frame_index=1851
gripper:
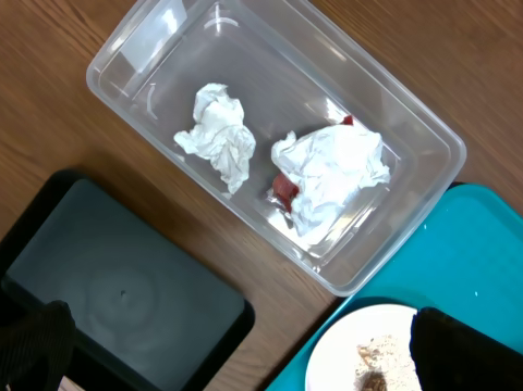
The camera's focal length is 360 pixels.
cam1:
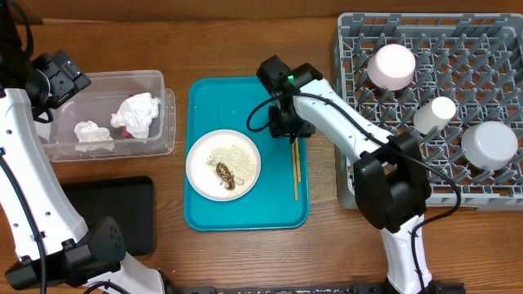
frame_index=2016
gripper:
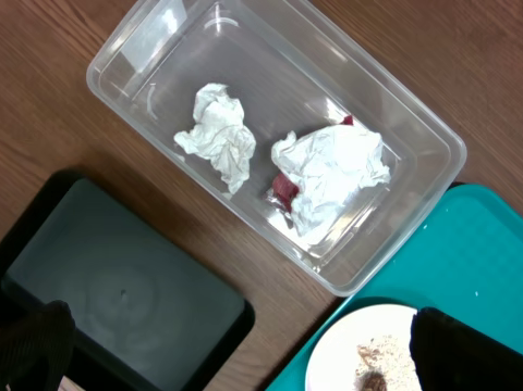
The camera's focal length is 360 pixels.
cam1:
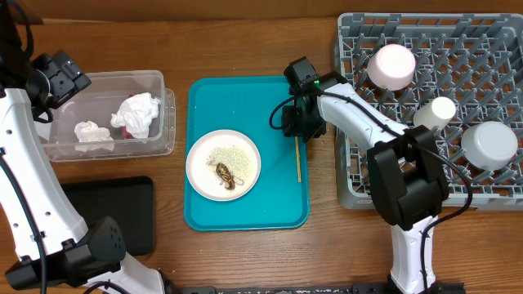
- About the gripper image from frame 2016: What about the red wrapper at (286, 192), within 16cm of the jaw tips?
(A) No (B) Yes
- (A) No
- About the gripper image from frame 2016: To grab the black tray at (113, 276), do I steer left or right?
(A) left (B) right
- (A) left
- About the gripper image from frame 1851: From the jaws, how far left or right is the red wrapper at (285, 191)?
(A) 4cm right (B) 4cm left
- (A) 4cm right
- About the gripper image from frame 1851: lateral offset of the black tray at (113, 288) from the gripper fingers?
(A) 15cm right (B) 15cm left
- (B) 15cm left
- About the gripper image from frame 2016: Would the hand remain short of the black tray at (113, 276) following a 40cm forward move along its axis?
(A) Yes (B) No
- (B) No
